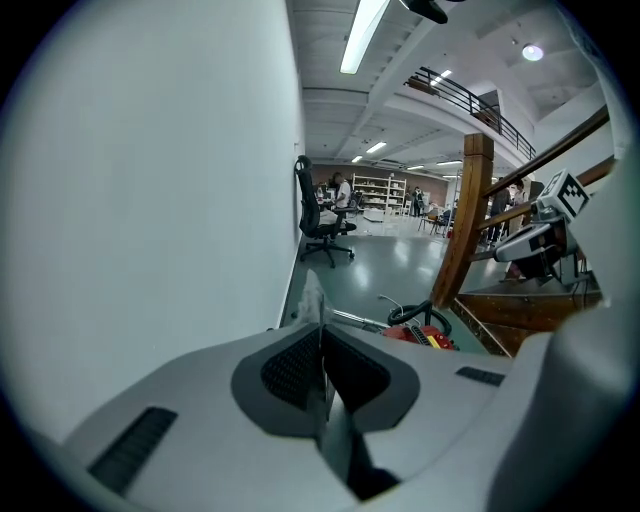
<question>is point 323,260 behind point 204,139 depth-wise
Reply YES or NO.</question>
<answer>YES</answer>
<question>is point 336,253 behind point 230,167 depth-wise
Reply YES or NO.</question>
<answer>YES</answer>
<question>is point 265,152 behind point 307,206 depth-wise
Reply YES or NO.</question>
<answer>NO</answer>
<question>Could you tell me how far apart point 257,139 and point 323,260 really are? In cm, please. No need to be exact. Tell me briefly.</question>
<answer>It comes to 145 centimetres.</answer>
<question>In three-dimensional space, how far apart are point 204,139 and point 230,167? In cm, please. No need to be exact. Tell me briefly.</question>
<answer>I get 12 centimetres.</answer>
